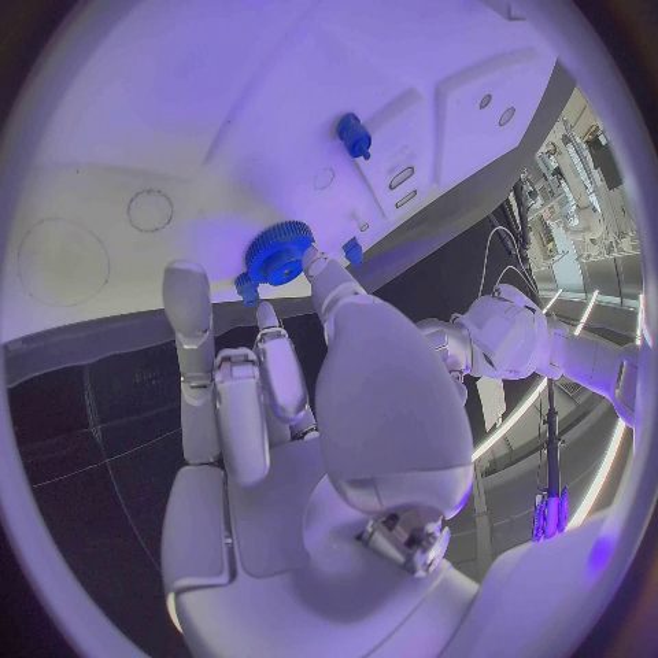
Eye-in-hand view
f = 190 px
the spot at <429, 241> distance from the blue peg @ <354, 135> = 16.5 inches
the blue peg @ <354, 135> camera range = 2.9 inches
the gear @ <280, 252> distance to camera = 5.4 inches
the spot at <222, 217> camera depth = 3.8 inches
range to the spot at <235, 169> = 2.9 inches
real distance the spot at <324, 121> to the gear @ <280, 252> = 3.2 inches
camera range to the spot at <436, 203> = 8.4 inches
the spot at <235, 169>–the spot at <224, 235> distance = 1.7 inches
